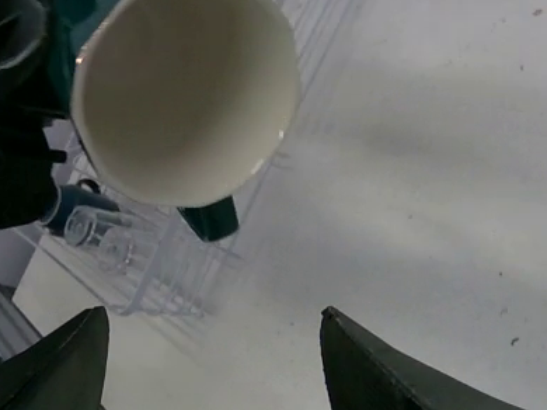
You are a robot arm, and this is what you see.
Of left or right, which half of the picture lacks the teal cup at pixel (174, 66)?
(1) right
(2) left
(1) right
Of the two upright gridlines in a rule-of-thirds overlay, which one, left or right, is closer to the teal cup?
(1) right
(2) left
(2) left
